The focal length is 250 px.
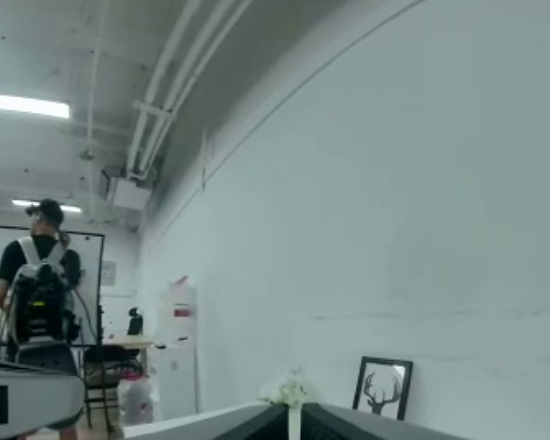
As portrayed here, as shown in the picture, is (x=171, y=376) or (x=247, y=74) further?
(x=247, y=74)

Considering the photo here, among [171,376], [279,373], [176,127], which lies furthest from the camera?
[176,127]

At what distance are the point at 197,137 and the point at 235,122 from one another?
34.79 inches

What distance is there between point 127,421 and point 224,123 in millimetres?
2791

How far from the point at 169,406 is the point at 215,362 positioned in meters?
0.631

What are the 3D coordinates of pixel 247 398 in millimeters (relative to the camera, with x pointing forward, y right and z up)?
(1044, -161, -891)

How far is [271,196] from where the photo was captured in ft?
4.014

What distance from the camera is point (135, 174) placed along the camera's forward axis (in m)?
3.142

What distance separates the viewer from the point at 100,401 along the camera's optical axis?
165.1cm

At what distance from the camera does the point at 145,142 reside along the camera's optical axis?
2700mm

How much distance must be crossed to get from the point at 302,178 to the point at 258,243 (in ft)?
1.299

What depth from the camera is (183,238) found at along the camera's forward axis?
235.7 cm

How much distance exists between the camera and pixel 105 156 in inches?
129.96

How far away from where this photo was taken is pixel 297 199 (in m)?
1.050

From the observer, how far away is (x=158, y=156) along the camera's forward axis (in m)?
3.658

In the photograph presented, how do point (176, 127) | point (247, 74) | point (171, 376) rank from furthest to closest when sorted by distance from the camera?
point (176, 127), point (247, 74), point (171, 376)

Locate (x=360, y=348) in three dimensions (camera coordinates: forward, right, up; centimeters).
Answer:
(63.7, 25.4, -37.7)

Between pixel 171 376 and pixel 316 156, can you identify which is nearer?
pixel 316 156

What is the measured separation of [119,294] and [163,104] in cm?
443.8

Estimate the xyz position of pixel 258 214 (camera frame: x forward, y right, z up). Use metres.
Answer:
(1.293, -0.085, 0.030)

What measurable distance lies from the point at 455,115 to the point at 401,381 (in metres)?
0.730

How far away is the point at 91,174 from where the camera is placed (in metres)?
3.608

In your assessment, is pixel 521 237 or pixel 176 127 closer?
pixel 521 237
